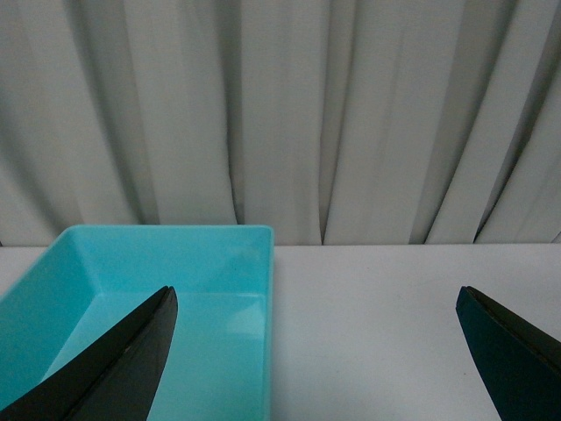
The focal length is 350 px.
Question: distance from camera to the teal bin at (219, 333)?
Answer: 15.8 in.

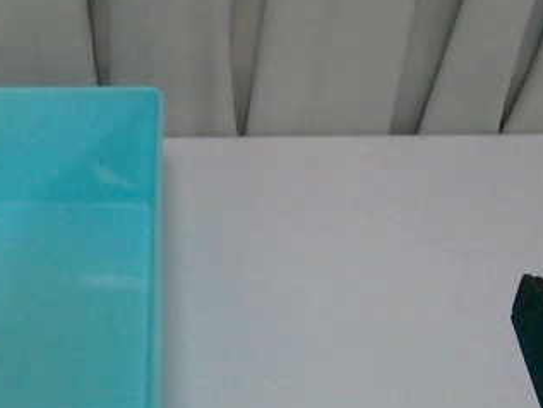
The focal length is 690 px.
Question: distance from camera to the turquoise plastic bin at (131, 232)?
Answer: 20.1 in.

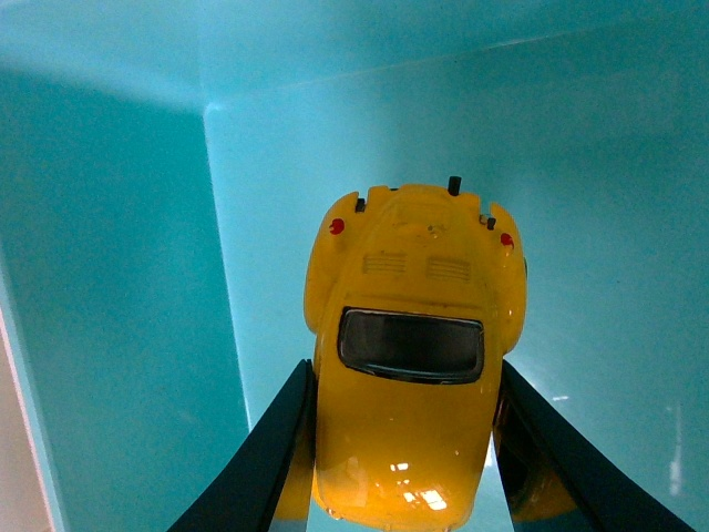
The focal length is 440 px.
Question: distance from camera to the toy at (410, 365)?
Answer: 3.1 in.

